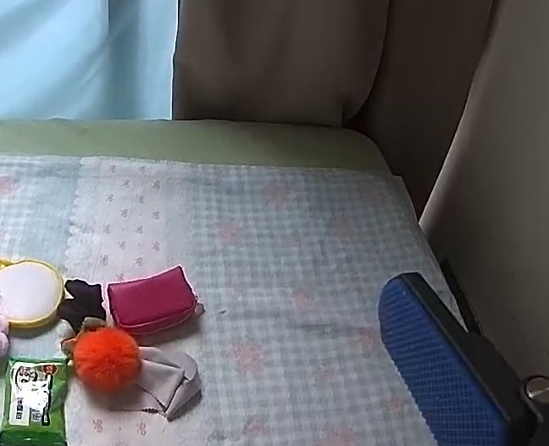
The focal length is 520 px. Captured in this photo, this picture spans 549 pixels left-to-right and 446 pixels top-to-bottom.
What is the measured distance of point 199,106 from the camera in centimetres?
94.6

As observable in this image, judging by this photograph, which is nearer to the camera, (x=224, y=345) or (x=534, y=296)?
(x=224, y=345)

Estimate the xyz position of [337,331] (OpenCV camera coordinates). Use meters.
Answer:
(0.083, 0.138, 0.654)

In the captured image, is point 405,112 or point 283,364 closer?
point 283,364

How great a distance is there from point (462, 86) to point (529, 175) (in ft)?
0.76

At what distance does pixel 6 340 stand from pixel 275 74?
0.62 metres

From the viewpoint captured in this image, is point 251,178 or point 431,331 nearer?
point 431,331

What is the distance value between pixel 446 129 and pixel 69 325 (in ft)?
2.50

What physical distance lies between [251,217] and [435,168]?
46.9cm

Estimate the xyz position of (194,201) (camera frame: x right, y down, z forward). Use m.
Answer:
(-0.119, -0.032, 0.771)

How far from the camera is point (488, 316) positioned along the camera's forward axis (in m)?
0.88

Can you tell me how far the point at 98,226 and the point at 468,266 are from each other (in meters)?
0.67

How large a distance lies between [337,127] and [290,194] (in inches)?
9.16

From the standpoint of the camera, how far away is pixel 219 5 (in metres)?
0.79

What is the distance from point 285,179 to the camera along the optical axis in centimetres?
83.8

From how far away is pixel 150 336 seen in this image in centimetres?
60.6

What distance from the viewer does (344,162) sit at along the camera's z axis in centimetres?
90.1

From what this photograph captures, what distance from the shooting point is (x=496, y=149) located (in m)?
0.86

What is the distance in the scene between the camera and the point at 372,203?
0.83m

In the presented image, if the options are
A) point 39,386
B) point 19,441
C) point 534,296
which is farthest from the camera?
point 534,296

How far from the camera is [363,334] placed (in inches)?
25.81

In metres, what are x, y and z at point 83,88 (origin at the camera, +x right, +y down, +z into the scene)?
(-0.416, -0.291, 1.056)

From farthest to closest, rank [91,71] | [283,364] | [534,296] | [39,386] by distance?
1. [91,71]
2. [534,296]
3. [283,364]
4. [39,386]
